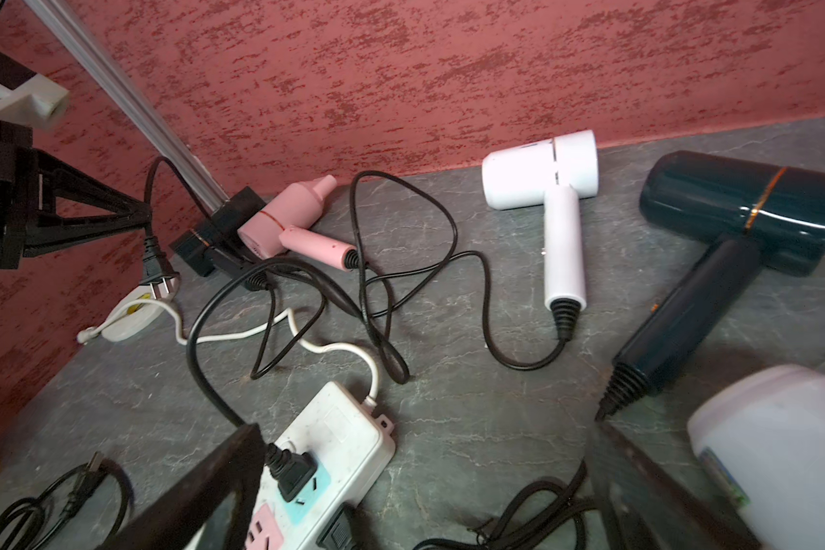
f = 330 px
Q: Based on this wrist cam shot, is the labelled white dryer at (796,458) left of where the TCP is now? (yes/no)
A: No
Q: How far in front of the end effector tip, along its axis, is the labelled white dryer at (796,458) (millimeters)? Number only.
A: 27
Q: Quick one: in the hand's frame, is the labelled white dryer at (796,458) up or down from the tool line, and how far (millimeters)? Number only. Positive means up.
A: -45
